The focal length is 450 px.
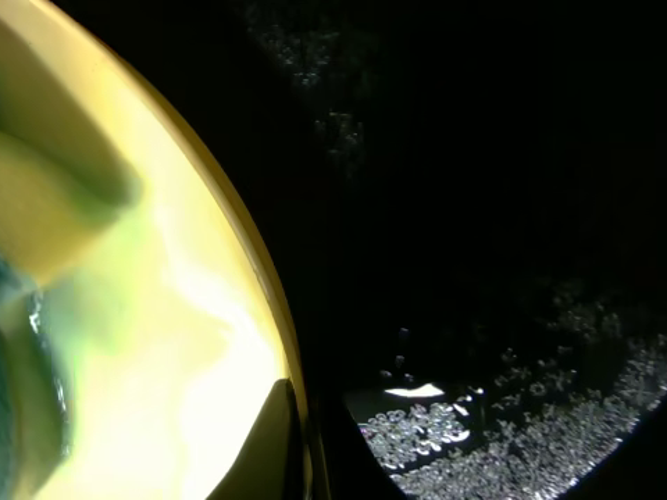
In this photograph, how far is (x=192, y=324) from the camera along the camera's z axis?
4.01 inches

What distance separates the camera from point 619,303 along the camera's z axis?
0.083 metres

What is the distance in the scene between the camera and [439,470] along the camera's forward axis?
0.103 meters

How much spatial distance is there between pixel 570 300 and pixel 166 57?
0.288ft

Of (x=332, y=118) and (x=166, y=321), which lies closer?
(x=332, y=118)

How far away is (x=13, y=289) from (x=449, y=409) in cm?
10.1

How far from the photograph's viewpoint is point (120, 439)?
0.396ft

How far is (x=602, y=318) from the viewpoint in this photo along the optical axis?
85 mm

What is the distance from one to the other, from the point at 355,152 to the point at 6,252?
0.249ft

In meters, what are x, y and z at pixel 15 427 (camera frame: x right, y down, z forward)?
(-0.086, 0.048, 0.114)

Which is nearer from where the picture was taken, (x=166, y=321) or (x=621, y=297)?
(x=621, y=297)

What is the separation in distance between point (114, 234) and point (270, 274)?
37 mm

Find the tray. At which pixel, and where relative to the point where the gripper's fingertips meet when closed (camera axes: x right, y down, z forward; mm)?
[519,375], offset (45, -10, -3)

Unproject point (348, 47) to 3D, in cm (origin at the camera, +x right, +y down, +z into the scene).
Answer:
(0.2, -3.5, 7.7)

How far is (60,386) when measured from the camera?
0.388 ft

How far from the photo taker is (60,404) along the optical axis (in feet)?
0.394

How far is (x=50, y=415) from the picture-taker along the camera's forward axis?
0.393ft
